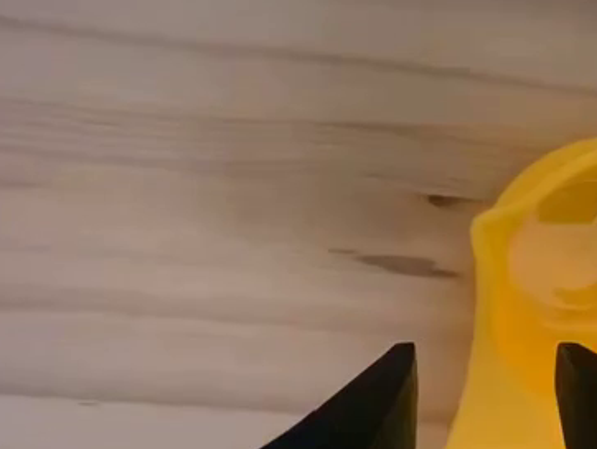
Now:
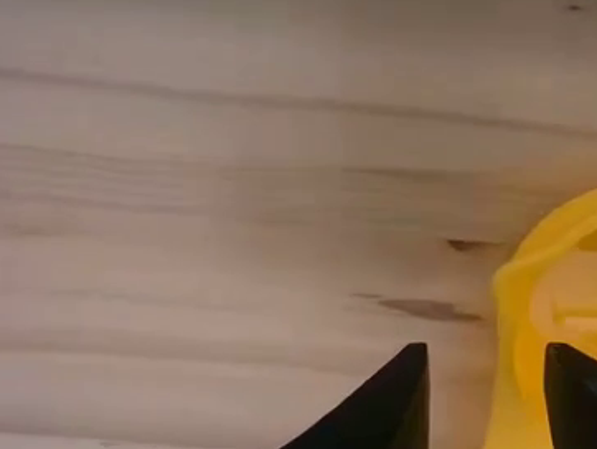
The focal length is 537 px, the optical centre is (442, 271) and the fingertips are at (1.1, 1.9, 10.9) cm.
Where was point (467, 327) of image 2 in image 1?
[445, 284]
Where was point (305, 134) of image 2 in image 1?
[283, 85]
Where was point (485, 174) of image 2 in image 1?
[464, 128]
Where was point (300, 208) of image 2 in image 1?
[278, 162]
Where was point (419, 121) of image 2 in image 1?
[398, 73]
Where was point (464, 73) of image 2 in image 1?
[442, 24]
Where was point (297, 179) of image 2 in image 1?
[275, 132]
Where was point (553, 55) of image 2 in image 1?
[530, 7]
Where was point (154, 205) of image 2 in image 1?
[130, 158]
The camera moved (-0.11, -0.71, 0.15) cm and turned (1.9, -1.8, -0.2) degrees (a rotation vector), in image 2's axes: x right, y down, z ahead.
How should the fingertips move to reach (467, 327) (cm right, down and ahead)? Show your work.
Same point in image 1: (445, 284)
Lens distortion: small
With the camera's turn undone = (445, 284) rotated by (-1.9, 1.8, 0.2) degrees = (462, 302)
Disparity in y = 302 - 327 = -25 px
Pixels from centre = 302 - 271 = 31 px
Depth = (focal length · move down - pixels from centre · move ahead) / disparity = (537 · (-0.71) - 31 · 0.15) / (-25) = (-381.27 - 4.65) / (-25) = -385.92 / (-25) = 15.4 cm
Right of the camera = (x - centre x) · depth / focal length = (467 - 442) · 15.4 / 537 = 0.7 cm
Down from the camera = (y - centre y) · depth / focal length = (327 - 271) · 15.4 / 537 = 1.6 cm
Offset = (right, down, depth) - fingertips = (0.7, 1.6, 15.4) - (1.1, 1.9, 10.9) = (-0.4, -0.3, 4.5) cm
Is that point where the fingertips would close? no
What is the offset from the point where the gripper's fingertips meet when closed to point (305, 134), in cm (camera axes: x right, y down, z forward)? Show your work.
Same point in image 1: (283, 85)
Lens distortion: small
With the camera's turn undone = (283, 85) rotated by (-1.9, 1.8, 0.2) degrees = (303, 106)
Disparity in y = 106 - 134 = -28 px
Pixels from centre = 106 - 271 = -165 px
Depth = (focal length · move down - pixels from centre · move ahead) / disparity = (537 · (-0.71) - (-165) · 0.15) / (-28) = (-381.27 - (-24.75)) / (-28) = -356.52 / (-28) = 12.7 cm
Right of the camera = (x - centre x) · depth / focal length = (305 - 442) · 12.7 / 537 = -3.2 cm
Down from the camera = (y - centre y) · depth / focal length = (134 - 271) · 12.7 / 537 = -3.2 cm
Offset = (right, down, depth) - fingertips = (-3.2, -3.2, 12.7) - (1.1, 1.9, 10.9) = (-4.3, -5.1, 1.8) cm
Is that point where the fingertips would close? no
